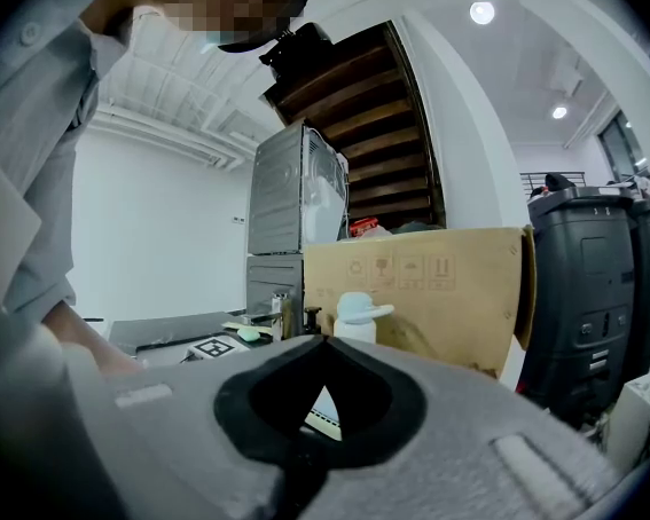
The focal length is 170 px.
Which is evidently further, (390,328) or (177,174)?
(177,174)

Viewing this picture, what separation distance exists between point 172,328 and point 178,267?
195.1cm

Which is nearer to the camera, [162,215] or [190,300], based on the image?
[162,215]

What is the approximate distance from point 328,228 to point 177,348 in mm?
894

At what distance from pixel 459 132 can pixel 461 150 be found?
0.102 meters

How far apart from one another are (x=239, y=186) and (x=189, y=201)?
87.5cm

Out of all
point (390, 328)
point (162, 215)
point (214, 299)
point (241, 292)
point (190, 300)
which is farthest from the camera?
point (241, 292)

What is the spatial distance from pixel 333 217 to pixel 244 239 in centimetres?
219.1

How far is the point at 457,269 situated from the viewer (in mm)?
294

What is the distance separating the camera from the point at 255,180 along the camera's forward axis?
1.145m

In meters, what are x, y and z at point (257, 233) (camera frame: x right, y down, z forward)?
(-0.452, -0.177, 1.102)

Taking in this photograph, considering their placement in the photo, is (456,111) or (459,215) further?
(459,215)

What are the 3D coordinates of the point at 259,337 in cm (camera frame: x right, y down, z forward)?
(-21.5, 25.8, 53.2)

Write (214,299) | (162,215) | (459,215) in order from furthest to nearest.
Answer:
(214,299), (162,215), (459,215)

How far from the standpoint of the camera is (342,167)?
4.165 feet

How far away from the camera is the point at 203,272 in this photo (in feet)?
7.155

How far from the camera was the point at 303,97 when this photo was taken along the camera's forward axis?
1317 millimetres

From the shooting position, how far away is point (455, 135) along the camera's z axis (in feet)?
2.330

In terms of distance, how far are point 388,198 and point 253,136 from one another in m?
1.994

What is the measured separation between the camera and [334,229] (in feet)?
3.498

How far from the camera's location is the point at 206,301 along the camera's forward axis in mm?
2211

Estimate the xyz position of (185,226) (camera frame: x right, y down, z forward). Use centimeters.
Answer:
(-189.8, -43.6, 194.5)

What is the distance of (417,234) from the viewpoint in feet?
1.086
